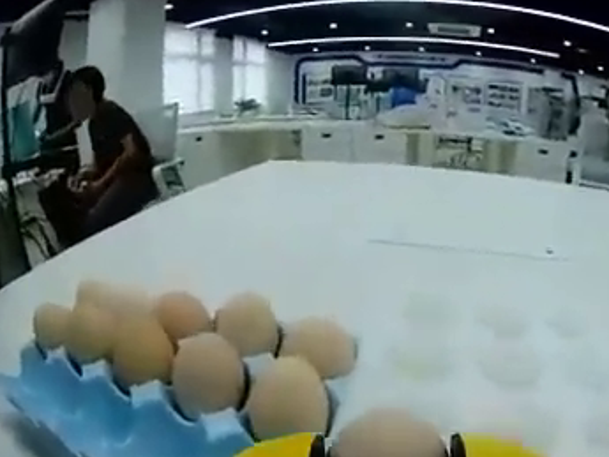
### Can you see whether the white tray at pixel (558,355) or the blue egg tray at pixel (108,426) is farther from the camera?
The white tray is further.

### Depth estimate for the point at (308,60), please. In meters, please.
Maybe 6.172 m.

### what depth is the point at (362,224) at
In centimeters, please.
I'd say 53.1 cm.

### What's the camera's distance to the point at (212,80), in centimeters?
The camera is 611.0 cm from the point at (212,80).

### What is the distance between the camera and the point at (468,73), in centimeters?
It's roughly 540.6 cm from the lens.

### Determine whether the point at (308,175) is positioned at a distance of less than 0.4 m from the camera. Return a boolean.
false

